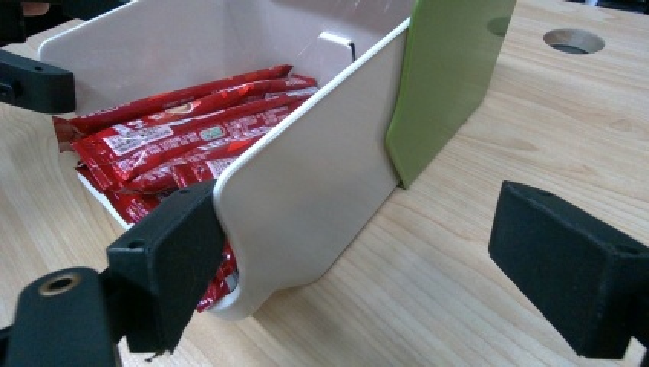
### Guess how far point (378, 51) is from the lens. I need it in centimetres. Leave out the unit.
10.9

### Guess how far point (101, 130) is from the lens. I need it in centimetres. Leave out the unit.
16.6

### Guess how far the wall located at (306, 184) is from the lens. I need it in centimetres. Leave out the unit.
10.9

### Guess how far point (613, 57) is from the lens. I need it in centimetres. Leave out the unit.
29.3

### Guess how far point (466, 72) is from the lens. I need it in centimetres. Leave out the unit.
19.7

